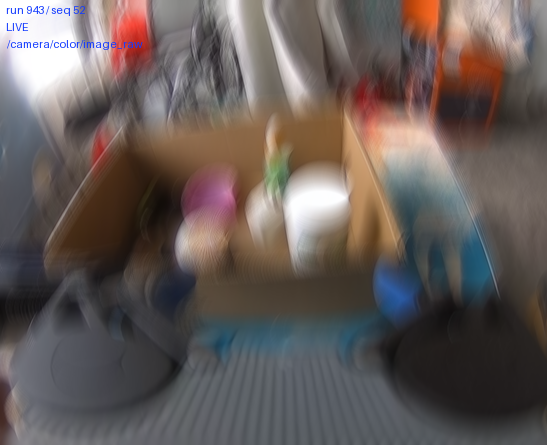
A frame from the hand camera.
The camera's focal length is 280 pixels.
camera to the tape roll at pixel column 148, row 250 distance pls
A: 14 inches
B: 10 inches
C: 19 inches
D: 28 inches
A
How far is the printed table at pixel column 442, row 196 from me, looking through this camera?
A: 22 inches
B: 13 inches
B
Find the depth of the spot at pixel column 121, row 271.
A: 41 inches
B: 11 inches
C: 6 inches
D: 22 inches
C
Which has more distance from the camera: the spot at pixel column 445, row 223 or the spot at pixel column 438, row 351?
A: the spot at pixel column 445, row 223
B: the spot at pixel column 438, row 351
A
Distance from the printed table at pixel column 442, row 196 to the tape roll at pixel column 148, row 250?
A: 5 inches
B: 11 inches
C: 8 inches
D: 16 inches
D
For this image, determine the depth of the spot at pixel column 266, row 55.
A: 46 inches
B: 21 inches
A
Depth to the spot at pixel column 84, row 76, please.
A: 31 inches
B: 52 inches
B
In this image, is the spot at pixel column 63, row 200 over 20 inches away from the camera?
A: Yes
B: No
A
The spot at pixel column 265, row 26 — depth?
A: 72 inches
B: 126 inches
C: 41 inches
C
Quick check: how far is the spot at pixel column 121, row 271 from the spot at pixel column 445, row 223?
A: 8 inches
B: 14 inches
B
